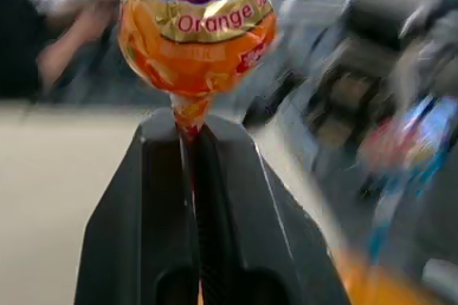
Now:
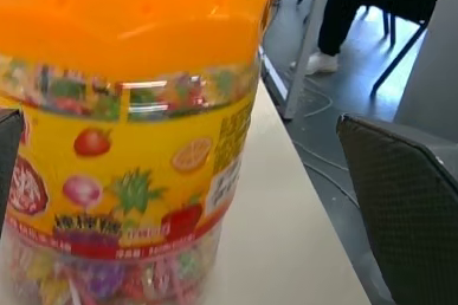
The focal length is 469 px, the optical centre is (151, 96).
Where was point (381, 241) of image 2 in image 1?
on the gripper
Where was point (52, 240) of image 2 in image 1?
out of view
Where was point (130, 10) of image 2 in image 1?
out of view
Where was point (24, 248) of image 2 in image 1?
out of view
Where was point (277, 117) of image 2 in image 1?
out of view
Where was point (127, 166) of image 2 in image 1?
out of view
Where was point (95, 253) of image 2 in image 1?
out of view
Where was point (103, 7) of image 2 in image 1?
out of view
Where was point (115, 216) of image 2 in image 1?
out of view
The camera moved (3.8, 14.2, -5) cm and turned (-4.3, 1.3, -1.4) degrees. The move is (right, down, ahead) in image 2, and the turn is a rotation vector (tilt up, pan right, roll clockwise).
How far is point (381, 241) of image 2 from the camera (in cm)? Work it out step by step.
Same point in image 1: it moves with the camera, so can't triangulate
Depth ~ 8.3 cm
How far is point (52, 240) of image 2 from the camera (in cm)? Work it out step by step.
Same point in image 1: out of view, so can't triangulate
Depth ~ 20.4 cm
